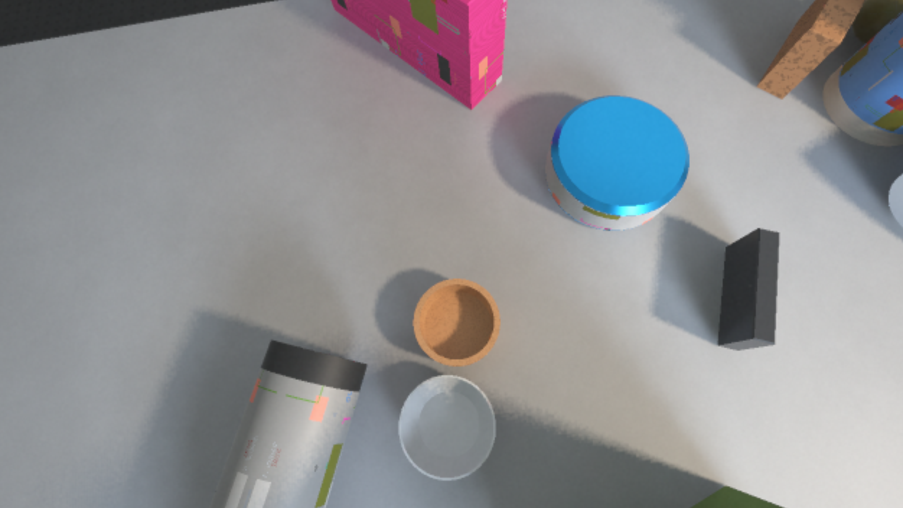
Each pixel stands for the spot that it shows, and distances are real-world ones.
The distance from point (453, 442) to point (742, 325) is 174 mm.
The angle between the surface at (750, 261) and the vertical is 2 deg.
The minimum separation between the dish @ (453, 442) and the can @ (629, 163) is 123 mm.
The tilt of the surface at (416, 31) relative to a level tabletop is 90 deg.
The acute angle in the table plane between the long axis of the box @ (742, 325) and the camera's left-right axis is 75 deg.
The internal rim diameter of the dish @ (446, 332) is 44 mm.
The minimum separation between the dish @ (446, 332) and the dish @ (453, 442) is 5 mm.
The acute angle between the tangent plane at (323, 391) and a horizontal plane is 36 deg.
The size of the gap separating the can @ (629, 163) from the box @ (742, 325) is 46 mm.
